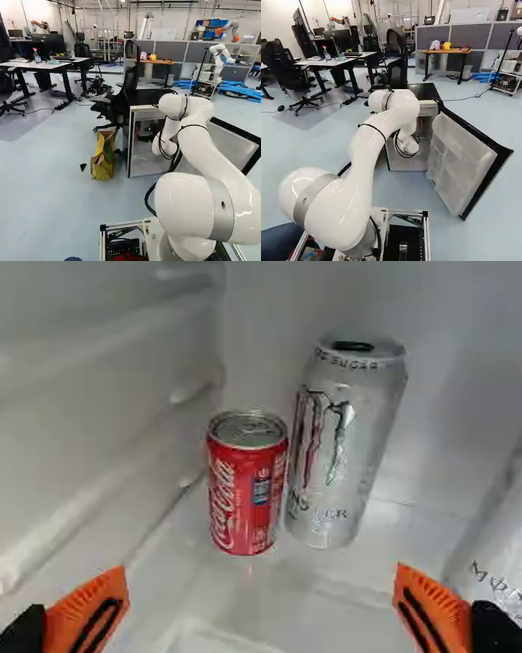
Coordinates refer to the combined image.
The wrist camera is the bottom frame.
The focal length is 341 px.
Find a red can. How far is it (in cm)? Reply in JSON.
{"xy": [246, 486], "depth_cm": 22.2}
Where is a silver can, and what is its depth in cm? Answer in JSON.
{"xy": [348, 444], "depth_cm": 21.8}
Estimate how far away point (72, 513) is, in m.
0.20
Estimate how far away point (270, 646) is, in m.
0.38
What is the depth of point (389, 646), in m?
0.38
